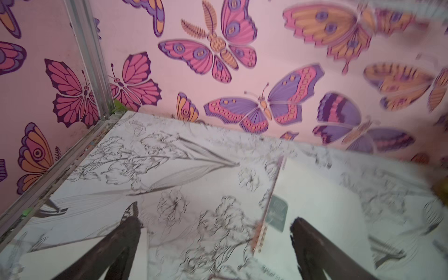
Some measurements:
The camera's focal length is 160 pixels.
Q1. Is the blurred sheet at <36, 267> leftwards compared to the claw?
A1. yep

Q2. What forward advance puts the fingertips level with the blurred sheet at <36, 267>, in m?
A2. about 0.042 metres

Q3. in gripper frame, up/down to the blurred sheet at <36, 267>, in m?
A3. 0.133 metres down

